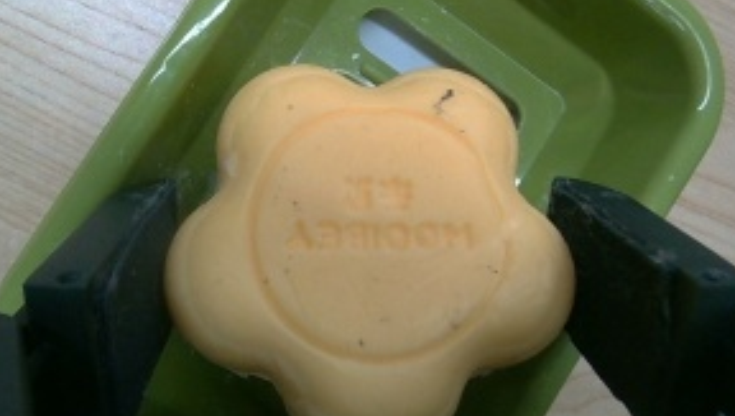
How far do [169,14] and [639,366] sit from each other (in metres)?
0.112

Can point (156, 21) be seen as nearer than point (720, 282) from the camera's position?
No

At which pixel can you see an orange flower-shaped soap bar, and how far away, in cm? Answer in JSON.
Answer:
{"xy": [371, 264], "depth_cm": 6.9}

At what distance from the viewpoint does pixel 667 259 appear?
7.3cm

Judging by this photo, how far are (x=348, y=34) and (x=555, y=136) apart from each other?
5.3 cm

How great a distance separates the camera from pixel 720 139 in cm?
15.0

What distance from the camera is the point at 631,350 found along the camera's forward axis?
0.078 metres

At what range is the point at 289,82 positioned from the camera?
0.074 meters

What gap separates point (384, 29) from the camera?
0.125 m

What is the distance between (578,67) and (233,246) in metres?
0.095

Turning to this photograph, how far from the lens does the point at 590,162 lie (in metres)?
0.125

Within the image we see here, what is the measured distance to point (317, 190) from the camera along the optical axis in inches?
2.69

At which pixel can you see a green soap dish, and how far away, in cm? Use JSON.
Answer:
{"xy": [608, 57], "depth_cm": 12.4}

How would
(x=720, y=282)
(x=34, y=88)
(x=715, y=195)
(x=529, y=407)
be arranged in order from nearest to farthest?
(x=720, y=282) → (x=529, y=407) → (x=34, y=88) → (x=715, y=195)

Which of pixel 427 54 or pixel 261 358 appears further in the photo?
pixel 427 54

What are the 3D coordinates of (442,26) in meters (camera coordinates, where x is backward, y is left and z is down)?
(-0.127, -0.017, -0.041)

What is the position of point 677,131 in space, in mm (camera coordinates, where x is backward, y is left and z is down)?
(-115, -62, -15)

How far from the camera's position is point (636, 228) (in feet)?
0.265
